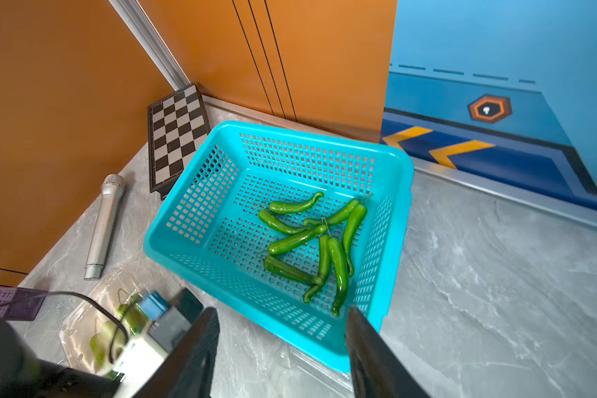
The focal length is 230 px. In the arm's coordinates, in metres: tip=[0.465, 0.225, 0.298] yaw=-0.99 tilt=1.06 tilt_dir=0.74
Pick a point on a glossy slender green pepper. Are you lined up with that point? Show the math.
Glossy slender green pepper: at (334, 245)
Spot straight below the gripper: (330, 337)
Gap right in the picture ≈ 0.014 m
Gap up in the picture ≈ 0.111 m
Picture right, in the arm's axes = (cos(yaw), sin(yaw)) = (cos(-0.99), sin(-0.99)) = (0.549, -0.836)
Picture up, in the arm's axes = (-sin(yaw), cos(yaw)) = (0.836, 0.549)
Move = gap right × picture right + gap up × picture up = 0.014 × (0.549, -0.836) + 0.111 × (0.836, 0.549) = (0.100, 0.049) m
New position = tip + move = (0.465, 0.225) + (0.100, 0.049) = (0.565, 0.274) m
Distance to move = √(0.100² + 0.049²) = 0.111 m
Lined up (within 0.02 m)? 0.111 ≥ 0.02, so no
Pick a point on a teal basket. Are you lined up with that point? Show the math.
Teal basket: at (254, 165)
Spot straight below the gripper: (330, 337)
Gap right in the picture ≈ -0.134 m
Gap up in the picture ≈ 0.296 m
Picture right, in the arm's axes = (cos(yaw), sin(yaw)) = (cos(-0.99), sin(-0.99)) = (0.549, -0.836)
Picture up, in the arm's axes = (-sin(yaw), cos(yaw)) = (0.836, 0.549)
Move = gap right × picture right + gap up × picture up = -0.134 × (0.549, -0.836) + 0.296 × (0.836, 0.549) = (0.174, 0.275) m
New position = tip + move = (0.465, 0.225) + (0.174, 0.275) = (0.639, 0.500) m
Distance to move = √(0.174² + 0.275²) = 0.325 m
Lined up (within 0.02 m)? 0.325 ≥ 0.02, so no
